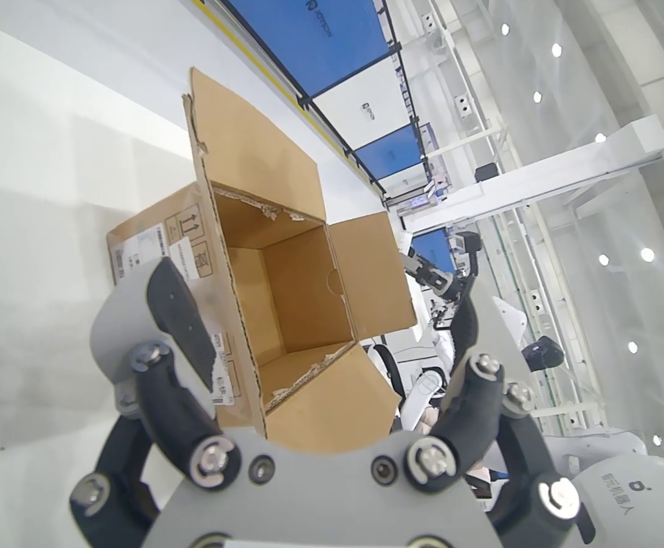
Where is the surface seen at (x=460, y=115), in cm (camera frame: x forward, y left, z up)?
(563.9, -255.0, 314.2)

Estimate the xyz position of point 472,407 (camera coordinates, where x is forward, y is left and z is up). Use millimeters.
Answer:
(74, -35, -34)

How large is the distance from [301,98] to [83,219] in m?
3.264

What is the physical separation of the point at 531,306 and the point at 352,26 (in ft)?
21.373

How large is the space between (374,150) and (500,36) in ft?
13.800

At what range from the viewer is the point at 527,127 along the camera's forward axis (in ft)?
18.301

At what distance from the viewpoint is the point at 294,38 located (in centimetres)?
231.9

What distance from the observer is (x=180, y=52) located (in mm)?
1535

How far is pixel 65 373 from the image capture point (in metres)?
0.262

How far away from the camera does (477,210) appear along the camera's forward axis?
213.35 inches

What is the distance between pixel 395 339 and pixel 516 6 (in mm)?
6261

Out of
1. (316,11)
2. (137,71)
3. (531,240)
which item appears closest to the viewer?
(137,71)

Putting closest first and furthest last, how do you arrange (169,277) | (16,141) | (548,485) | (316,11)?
(548,485) < (169,277) < (16,141) < (316,11)

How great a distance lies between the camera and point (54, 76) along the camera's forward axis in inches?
12.19

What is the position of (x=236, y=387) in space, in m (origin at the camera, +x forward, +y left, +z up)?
(0.253, 0.084, -0.100)

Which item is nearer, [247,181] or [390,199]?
[247,181]

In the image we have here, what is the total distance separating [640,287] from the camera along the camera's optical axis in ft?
15.375

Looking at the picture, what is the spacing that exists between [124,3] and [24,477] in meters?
1.937

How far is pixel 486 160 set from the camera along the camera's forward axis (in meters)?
5.867

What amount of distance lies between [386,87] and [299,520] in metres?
3.735

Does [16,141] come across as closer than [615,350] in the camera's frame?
Yes

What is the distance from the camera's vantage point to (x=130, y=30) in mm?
1235

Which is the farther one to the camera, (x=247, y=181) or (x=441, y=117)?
(x=441, y=117)
